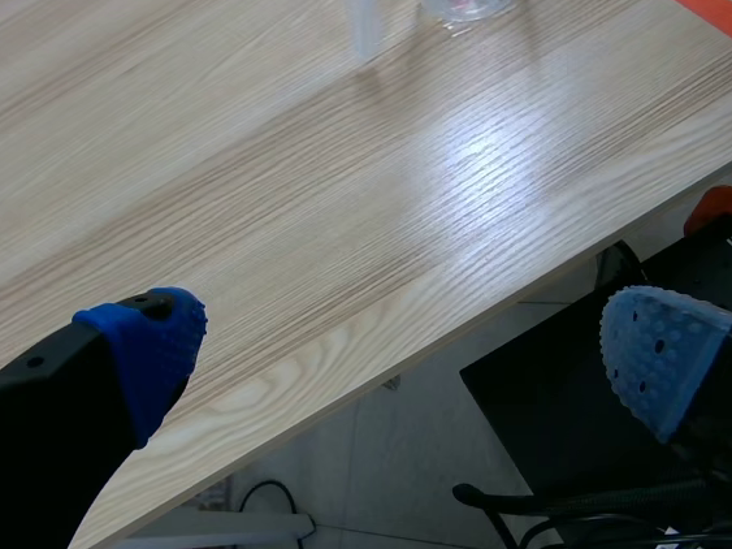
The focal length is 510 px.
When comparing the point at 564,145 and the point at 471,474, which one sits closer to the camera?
the point at 564,145

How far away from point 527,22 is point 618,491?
13.79 inches

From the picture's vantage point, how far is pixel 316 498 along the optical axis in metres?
0.943

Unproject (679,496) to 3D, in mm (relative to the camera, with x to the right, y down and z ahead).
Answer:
(233, 165, 373)

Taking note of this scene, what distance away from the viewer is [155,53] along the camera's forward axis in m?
0.429

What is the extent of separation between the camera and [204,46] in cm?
41.6

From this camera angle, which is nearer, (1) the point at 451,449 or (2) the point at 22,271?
(2) the point at 22,271

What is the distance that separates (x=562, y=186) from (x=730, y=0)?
15.8cm

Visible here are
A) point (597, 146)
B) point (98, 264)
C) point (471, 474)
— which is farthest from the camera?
point (471, 474)

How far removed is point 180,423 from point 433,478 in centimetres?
72.1

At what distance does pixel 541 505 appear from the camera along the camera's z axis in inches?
16.56

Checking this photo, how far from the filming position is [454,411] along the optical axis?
37.10 inches

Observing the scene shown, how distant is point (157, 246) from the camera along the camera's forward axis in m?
0.341

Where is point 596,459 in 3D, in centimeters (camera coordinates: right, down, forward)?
(19.5, 15.8, 42.8)

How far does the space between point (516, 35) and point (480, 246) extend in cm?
15.5

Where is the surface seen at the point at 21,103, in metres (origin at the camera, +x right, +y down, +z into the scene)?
(-0.304, -0.151, 0.449)

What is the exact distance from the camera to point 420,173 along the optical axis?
312 mm

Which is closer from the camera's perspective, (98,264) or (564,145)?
(564,145)

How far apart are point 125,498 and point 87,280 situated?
0.150 m

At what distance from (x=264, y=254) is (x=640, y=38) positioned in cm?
26.4

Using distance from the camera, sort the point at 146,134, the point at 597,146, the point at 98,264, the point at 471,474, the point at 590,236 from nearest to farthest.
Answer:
the point at 590,236 → the point at 597,146 → the point at 98,264 → the point at 146,134 → the point at 471,474

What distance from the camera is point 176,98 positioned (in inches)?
15.71

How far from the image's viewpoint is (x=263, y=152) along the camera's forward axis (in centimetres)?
35.2
